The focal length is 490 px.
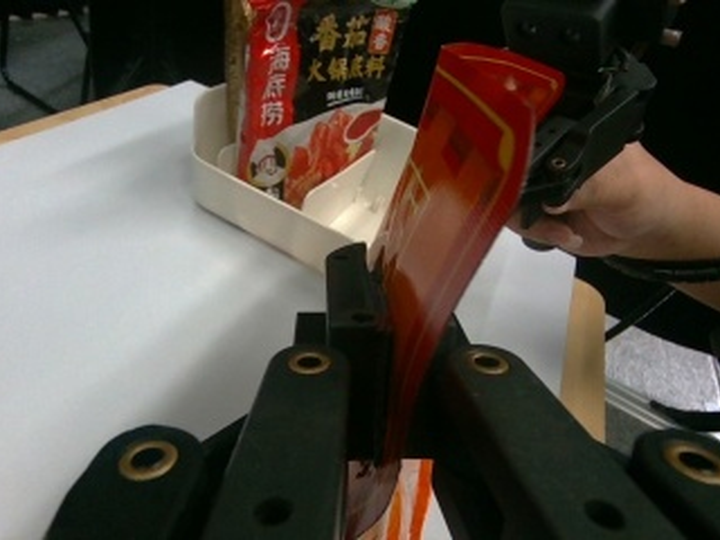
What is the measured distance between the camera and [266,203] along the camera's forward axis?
36.4 cm

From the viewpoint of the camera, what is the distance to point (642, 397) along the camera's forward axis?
1345mm

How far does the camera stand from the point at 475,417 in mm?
65

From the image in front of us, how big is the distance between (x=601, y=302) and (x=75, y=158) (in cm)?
52.2

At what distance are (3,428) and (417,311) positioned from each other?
25.3 cm

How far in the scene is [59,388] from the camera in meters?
0.254

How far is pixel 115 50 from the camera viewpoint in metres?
1.228

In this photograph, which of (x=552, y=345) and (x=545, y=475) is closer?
(x=545, y=475)

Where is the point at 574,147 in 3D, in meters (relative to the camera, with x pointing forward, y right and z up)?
(0.201, 0.086, 0.049)

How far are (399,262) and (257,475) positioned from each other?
0.050 m

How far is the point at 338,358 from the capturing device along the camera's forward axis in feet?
0.243

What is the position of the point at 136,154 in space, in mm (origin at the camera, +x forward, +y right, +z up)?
(444, -212, 110)

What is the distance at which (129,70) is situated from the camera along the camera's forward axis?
1248mm

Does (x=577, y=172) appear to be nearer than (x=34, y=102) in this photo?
Yes

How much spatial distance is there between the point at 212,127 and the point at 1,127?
1.498 metres

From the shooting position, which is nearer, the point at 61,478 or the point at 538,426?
the point at 538,426

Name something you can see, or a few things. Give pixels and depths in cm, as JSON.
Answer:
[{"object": "pouch", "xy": [444, 246], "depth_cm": 7.3}, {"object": "tray", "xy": [264, 203], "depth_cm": 36.5}, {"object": "packets", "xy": [320, 77], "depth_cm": 36.4}]

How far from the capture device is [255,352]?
1.029 ft
